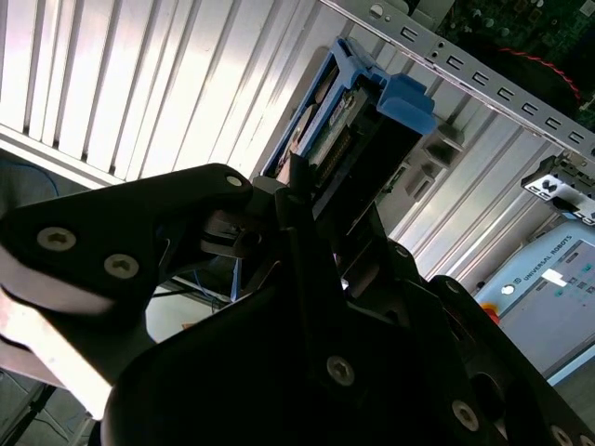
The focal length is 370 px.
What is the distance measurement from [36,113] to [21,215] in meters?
0.51

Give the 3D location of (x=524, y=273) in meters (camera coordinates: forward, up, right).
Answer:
(0.493, -0.071, 0.309)

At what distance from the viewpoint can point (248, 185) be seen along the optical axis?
0.11m

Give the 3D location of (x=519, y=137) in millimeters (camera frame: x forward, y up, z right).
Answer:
(437, 101, 267)

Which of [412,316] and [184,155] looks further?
[184,155]

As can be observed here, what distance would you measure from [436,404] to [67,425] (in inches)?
109.10

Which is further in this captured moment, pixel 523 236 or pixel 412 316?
pixel 523 236

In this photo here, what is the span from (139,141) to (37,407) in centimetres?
85.0

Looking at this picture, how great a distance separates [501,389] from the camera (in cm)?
9.2

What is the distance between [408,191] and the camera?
0.46 meters

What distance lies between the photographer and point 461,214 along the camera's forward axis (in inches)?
19.45

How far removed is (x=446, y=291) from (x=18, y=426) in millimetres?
1167

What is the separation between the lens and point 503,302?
0.51 meters

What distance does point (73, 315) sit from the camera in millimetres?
67

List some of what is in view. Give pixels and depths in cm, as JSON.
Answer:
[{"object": "disk", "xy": [349, 122], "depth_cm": 13.7}]

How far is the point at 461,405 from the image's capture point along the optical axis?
70mm

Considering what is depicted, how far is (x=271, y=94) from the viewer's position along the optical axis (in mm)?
437

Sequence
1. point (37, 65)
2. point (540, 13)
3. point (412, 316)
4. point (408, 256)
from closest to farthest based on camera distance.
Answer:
point (412, 316) → point (408, 256) → point (540, 13) → point (37, 65)
